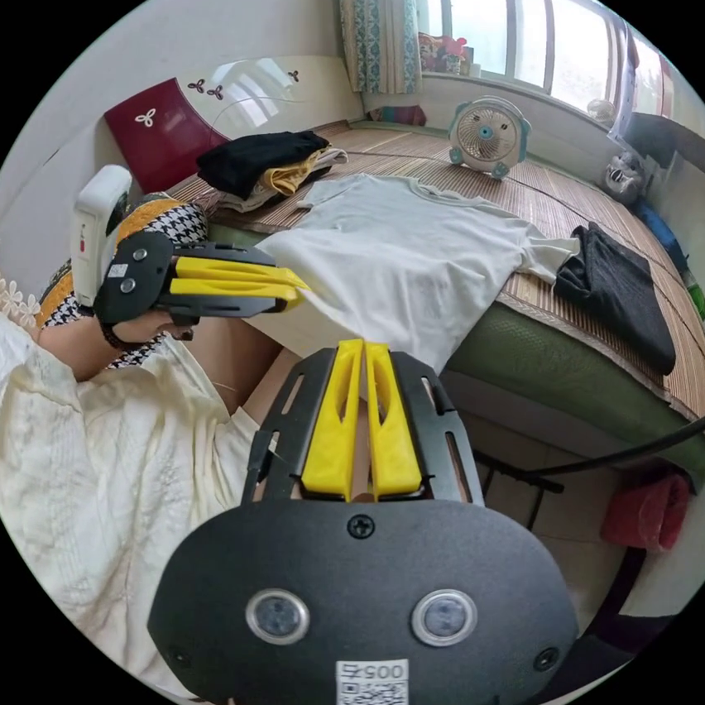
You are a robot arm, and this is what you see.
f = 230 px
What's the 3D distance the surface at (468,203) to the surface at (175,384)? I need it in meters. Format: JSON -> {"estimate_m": 0.800}
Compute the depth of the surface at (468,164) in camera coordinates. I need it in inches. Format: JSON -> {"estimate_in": 27.3}
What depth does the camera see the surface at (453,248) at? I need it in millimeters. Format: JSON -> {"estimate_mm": 452}
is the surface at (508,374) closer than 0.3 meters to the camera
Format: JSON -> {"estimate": false}
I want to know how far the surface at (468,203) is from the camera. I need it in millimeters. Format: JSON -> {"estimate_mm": 537}
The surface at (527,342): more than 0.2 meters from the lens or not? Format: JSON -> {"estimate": true}
